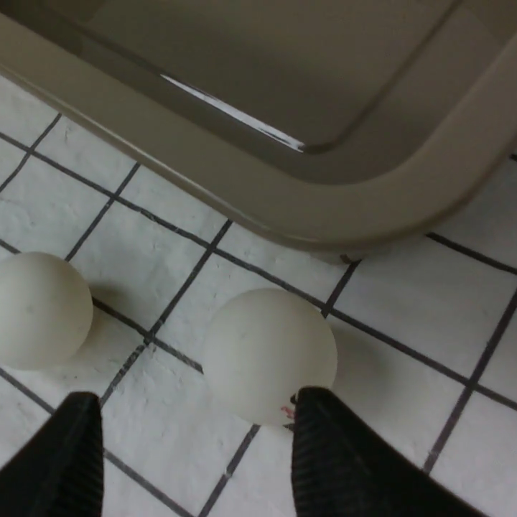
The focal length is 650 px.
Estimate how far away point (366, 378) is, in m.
0.208
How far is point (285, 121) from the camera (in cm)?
26.1
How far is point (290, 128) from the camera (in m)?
0.259
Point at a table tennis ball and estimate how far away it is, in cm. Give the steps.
Pixel: (270, 342)
Edge pixels: (217, 400), (316, 309)
Size in pixels = sqrt((316 - 217)^2 + (400 - 309)^2) = 134 px
True size: about 4.0 cm
Distance = focal length * true size / size in pixels = 650 * 4.0 / 134 = 19.4 cm
